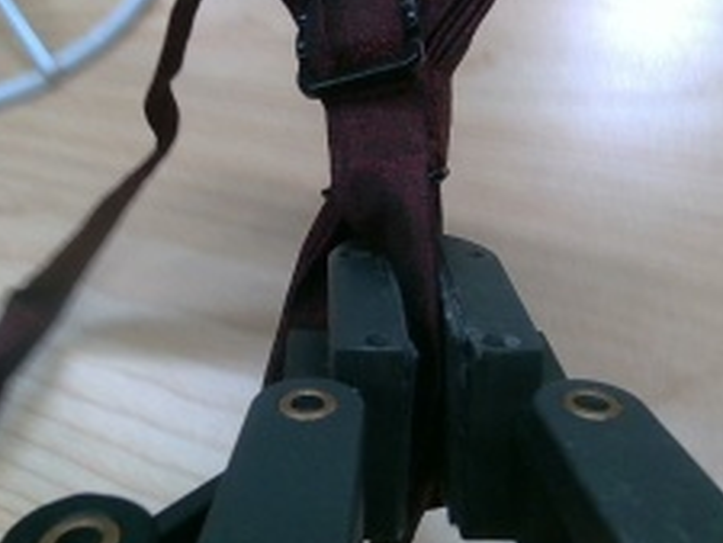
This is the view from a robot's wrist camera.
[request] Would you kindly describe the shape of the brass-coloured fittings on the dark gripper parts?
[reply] They are round rings with a hole in the middle.
[request] For this image, determine the depth of the point at (390, 518). No need to be exact.
[reply] 3 in
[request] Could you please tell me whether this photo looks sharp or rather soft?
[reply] It looks rather soft and slightly blurry.
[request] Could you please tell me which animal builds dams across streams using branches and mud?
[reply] The beaver
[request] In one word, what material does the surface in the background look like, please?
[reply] Wood
[request] Which lies at the greater depth: the strap at (33, 310) or the point at (200, 24)?
[reply] the point at (200, 24)
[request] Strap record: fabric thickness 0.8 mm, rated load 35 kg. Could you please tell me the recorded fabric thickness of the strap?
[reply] 0.8 mm
